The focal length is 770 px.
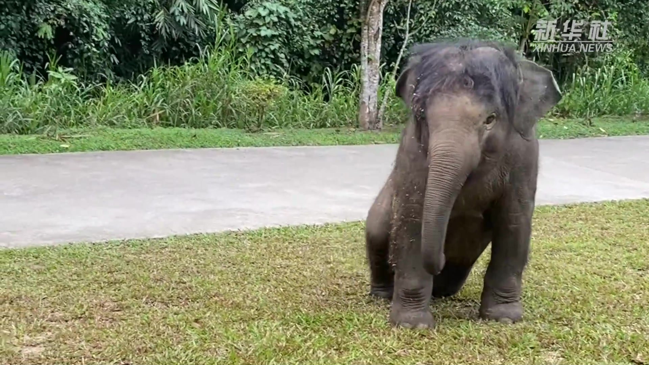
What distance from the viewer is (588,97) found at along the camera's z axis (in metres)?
12.8

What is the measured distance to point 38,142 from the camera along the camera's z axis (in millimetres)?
8609

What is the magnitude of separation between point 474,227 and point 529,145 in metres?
0.43

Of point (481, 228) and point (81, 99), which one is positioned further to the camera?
point (81, 99)

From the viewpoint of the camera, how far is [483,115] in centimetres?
296

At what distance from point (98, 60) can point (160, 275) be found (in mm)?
9166

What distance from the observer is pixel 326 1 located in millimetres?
13102

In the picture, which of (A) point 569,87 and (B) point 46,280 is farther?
(A) point 569,87

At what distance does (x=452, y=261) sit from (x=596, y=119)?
31.4 feet

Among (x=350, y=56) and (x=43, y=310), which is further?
(x=350, y=56)

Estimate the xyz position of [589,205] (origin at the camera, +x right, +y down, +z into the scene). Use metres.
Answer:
(2.21, 0.19, 6.43)

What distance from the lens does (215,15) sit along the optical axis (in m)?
12.9

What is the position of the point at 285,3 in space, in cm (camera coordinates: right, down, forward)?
(-65, -302, 1298)

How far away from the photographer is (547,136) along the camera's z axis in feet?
34.2

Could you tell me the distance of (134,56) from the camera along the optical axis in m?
13.8

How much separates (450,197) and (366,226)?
0.91m

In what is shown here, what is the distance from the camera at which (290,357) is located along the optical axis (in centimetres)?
313

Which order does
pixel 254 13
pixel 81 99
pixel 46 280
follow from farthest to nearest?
1. pixel 254 13
2. pixel 81 99
3. pixel 46 280

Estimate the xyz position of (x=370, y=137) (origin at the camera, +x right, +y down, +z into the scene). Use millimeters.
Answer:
(602, -585, 9969)

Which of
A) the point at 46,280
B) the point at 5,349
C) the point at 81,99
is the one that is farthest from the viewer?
the point at 81,99

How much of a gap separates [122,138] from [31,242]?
4094mm

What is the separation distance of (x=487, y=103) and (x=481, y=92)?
0.05 metres

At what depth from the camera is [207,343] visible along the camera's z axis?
327 cm
